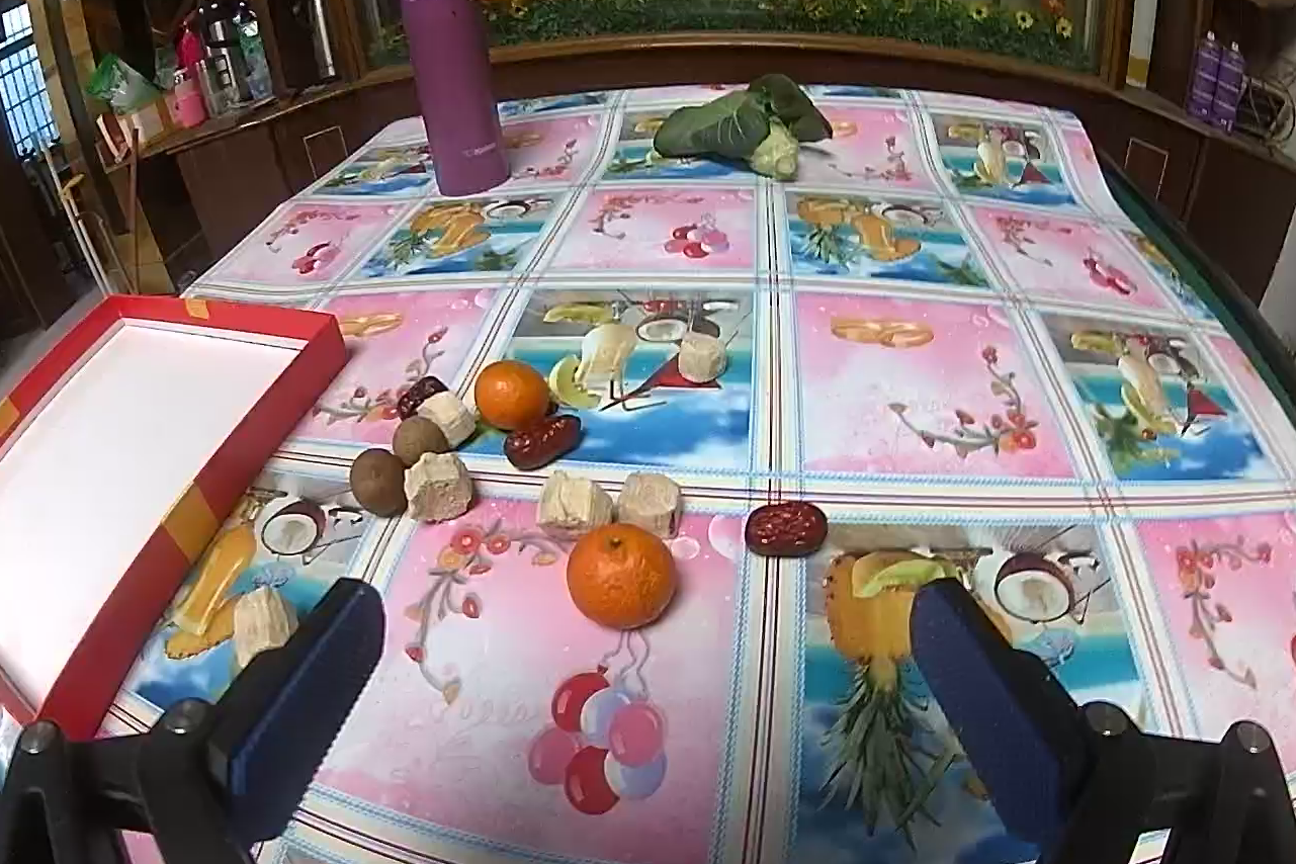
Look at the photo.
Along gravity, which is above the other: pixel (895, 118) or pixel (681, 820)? It's pixel (895, 118).
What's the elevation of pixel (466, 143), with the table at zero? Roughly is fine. It's 4 centimetres up.
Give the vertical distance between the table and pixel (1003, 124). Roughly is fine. Its height is 4 centimetres.
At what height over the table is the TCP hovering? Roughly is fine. I'd estimate 7 centimetres.
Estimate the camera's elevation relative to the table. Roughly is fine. It's 18 centimetres up.
